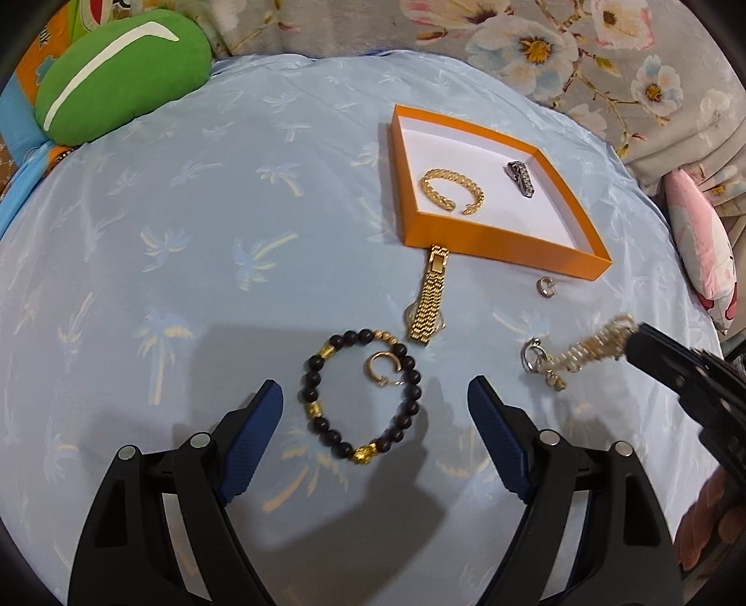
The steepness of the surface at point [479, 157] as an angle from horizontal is 2°.
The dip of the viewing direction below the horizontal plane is 58°.
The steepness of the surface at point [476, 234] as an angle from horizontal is 88°.
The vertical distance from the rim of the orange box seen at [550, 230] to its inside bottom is 0.030 meters.
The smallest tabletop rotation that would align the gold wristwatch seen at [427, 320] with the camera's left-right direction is 72°.
